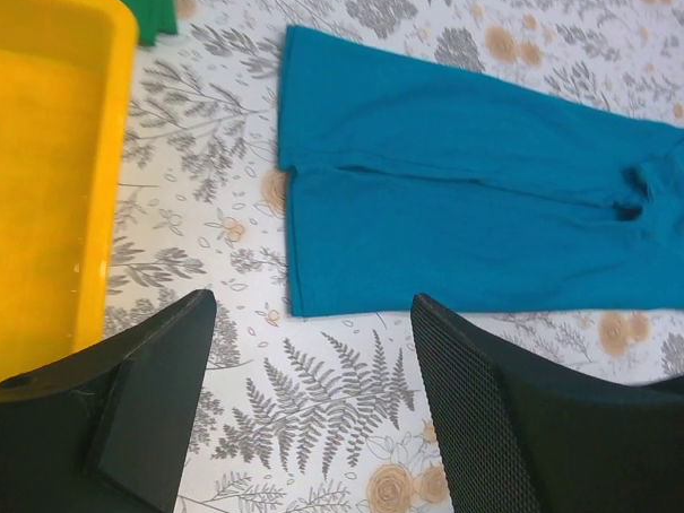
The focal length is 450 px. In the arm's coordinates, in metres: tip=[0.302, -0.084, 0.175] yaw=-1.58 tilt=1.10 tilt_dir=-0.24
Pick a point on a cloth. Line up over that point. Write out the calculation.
Cloth: at (482, 193)
Where the gripper would land: (210, 315)
Error right in the image: about 0.235 m
Error up in the image: about 0.111 m
Image right, in the arm's axes = (cos(yaw), sin(yaw)) = (cos(-1.58), sin(-1.58)) = (-0.009, -1.000)
Image up, in the arm's axes = (-sin(yaw), cos(yaw)) = (1.000, -0.009)
Move = error right * image right + error up * image up = 0.235 * (-0.009, -1.000) + 0.111 * (1.000, -0.009) = (0.109, -0.236) m
New position = tip + move = (0.302, -0.084) + (0.109, -0.236) = (0.411, -0.320) m
Distance to move = sqrt(0.109^2 + (-0.236)^2) = 0.260 m
Already lined up (within 0.02 m)? 0.260 >= 0.02, so no
